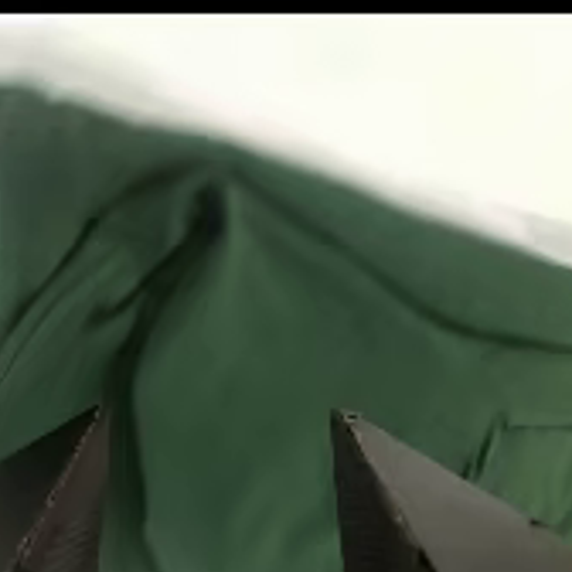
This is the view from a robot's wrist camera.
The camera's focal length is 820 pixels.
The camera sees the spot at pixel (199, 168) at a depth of 26.0cm.
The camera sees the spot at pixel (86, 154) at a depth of 23.7cm.
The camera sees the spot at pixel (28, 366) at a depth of 24.2cm.
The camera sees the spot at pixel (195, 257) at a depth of 26.8cm.
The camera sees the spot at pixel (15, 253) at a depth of 23.1cm.
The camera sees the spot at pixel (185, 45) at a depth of 24.6cm.
